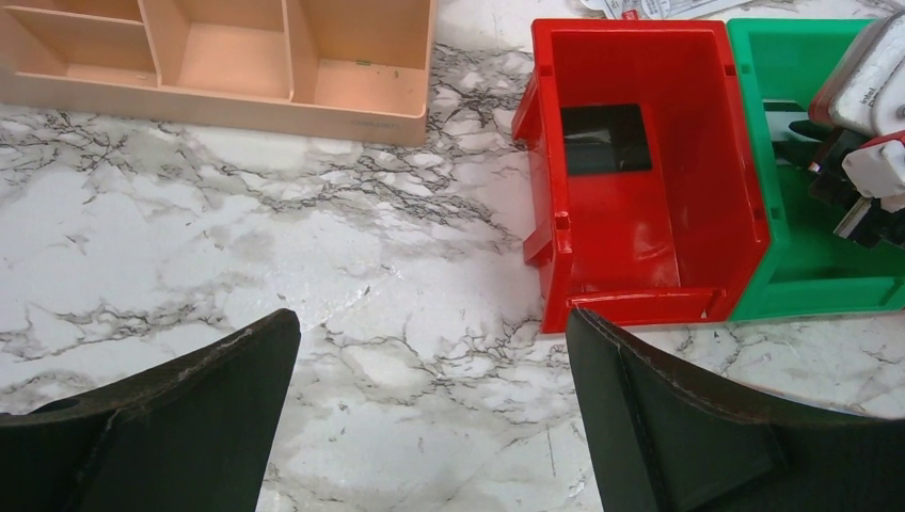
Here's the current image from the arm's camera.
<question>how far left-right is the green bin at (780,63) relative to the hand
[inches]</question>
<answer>Right 8.9 inches</answer>
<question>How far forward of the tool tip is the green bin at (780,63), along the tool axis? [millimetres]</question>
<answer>Approximately 215 millimetres</answer>
